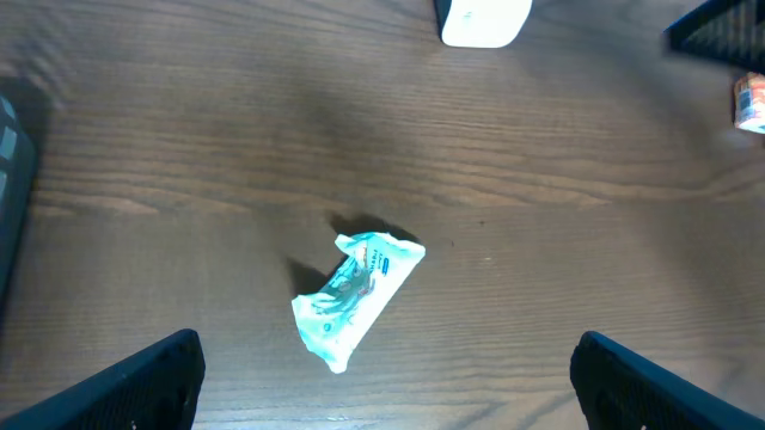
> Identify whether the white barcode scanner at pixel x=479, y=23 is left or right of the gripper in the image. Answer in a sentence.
Horizontally, the white barcode scanner at pixel x=479, y=23 is offset from the gripper to the right.
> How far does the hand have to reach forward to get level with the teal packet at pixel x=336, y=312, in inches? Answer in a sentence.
For the fingertips to be even with the teal packet at pixel x=336, y=312, the arm must advance 6.4 in.
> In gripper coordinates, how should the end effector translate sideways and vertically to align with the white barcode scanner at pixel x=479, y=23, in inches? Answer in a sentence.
The in-plane displacement from the gripper axis to the white barcode scanner at pixel x=479, y=23 amounts to 3.8 in right and 3.0 in up.
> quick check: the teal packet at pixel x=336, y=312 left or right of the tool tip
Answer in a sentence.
Aligning the TCP with the teal packet at pixel x=336, y=312 requires a shift to the left.
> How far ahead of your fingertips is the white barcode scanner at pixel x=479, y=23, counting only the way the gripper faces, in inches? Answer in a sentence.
In the pointing direction, the distance still to close between the jaws and the white barcode scanner at pixel x=479, y=23 is 15.0 in.
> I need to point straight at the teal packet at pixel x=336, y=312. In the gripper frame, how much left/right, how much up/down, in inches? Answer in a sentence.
To center the teal packet at pixel x=336, y=312 on the tool axis, the gripper moves 1.5 in left and 4.9 in down.
